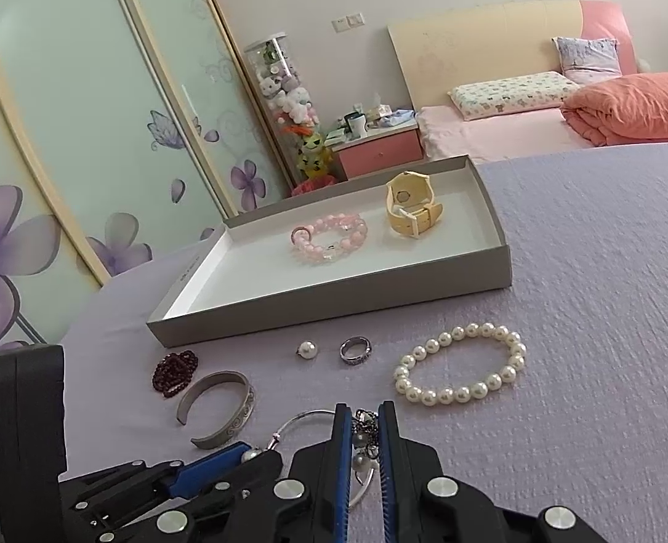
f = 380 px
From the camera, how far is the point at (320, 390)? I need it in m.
0.237 metres.

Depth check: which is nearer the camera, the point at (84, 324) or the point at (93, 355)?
The point at (93, 355).

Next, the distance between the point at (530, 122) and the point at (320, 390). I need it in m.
1.613 metres.

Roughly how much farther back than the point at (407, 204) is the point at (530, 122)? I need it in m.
0.998 metres.

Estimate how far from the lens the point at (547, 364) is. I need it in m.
0.187 metres.

